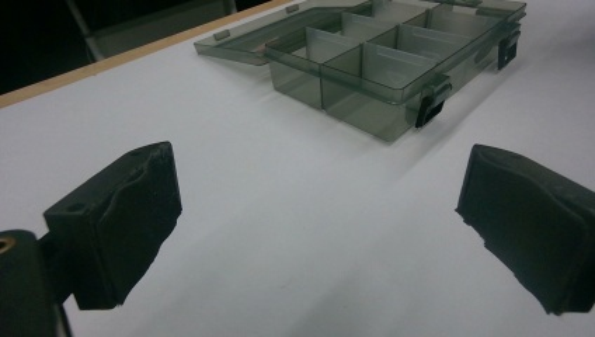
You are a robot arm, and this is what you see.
### farther from camera: the point at [295, 145] or the point at [191, 198]? Tell me briefly.
The point at [295, 145] is the farther one.

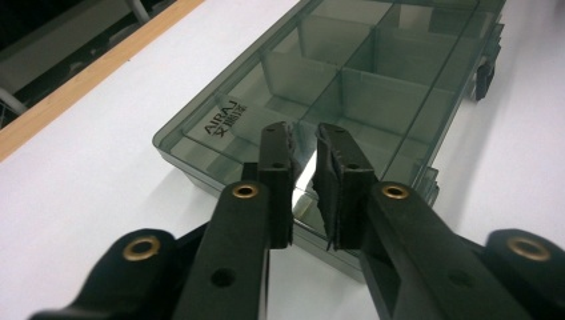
### farther from camera: the point at [29, 238] or the point at [56, 23]? Tell me briefly.
The point at [56, 23] is the farther one.

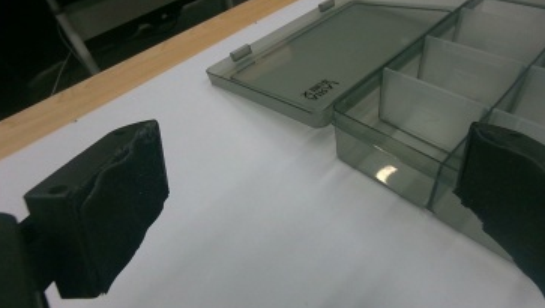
### farther from camera: the point at [60, 304] or the point at [38, 48]? Tell me briefly.
The point at [38, 48] is the farther one.

